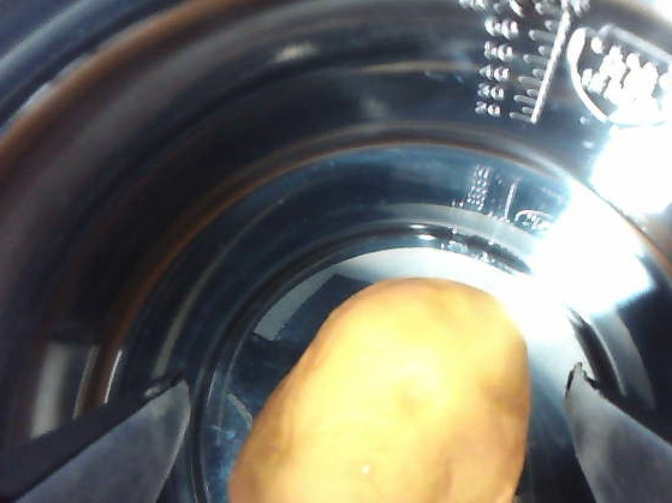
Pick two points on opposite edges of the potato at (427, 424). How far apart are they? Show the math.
Physical size ≈ 6.2 cm
Edge pixels: (254, 424), (527, 424)
Size in pixels = 527 − 254 = 273 px
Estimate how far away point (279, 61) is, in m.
0.115
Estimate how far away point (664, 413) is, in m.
0.141
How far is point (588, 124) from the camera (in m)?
0.119
